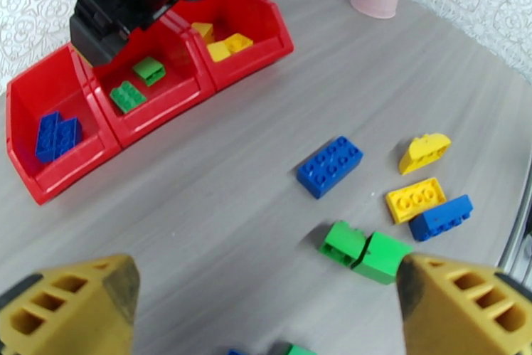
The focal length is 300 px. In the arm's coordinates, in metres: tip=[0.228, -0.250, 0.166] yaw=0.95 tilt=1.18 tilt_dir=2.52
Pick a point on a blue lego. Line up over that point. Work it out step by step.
Blue lego: at (331, 163)
Going straight down, the gripper lands at: (261, 315)
Gap right in the picture ≈ 0.068 m
Gap up in the picture ≈ 0.137 m
Picture right, in the arm's axes = (cos(yaw), sin(yaw)) = (cos(0.95), sin(0.95)) = (0.582, 0.813)
Picture up, in the arm's axes = (-sin(yaw), cos(yaw)) = (-0.813, 0.582)
Move = gap right * picture right + gap up * picture up = 0.068 * (0.582, 0.813) + 0.137 * (-0.813, 0.582) = (-0.072, 0.135) m
New position = tip + move = (0.228, -0.250) + (-0.072, 0.135) = (0.156, -0.115) m
Distance to move = sqrt((-0.072)^2 + 0.135^2) = 0.153 m
Already lined up (within 0.02 m)? 0.153 >= 0.02, so no
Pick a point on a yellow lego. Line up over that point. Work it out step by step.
Yellow lego: at (426, 149)
Going straight down, the gripper lands at: (261, 315)
Gap right in the picture ≈ 0.173 m
Gap up in the picture ≈ 0.143 m
Picture right, in the arm's axes = (cos(yaw), sin(yaw)) = (cos(0.95), sin(0.95)) = (0.582, 0.813)
Picture up, in the arm's axes = (-sin(yaw), cos(yaw)) = (-0.813, 0.582)
Move = gap right * picture right + gap up * picture up = 0.173 * (0.582, 0.813) + 0.143 * (-0.813, 0.582) = (-0.016, 0.224) m
New position = tip + move = (0.228, -0.250) + (-0.016, 0.224) = (0.212, -0.026) m
Distance to move = sqrt((-0.016)^2 + 0.224^2) = 0.225 m
Already lined up (within 0.02 m)? 0.225 >= 0.02, so no
